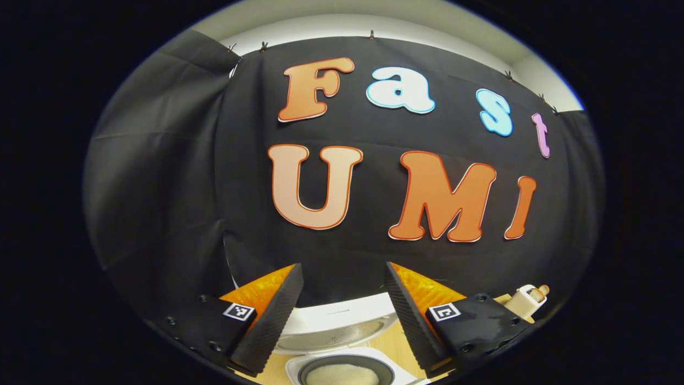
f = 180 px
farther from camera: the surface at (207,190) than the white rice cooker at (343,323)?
yes

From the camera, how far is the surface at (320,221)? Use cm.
56.1 cm

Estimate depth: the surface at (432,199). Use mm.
485 mm

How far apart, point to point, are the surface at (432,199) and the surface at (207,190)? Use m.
0.850 m

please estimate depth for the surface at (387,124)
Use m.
0.498 m

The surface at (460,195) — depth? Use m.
0.468 m

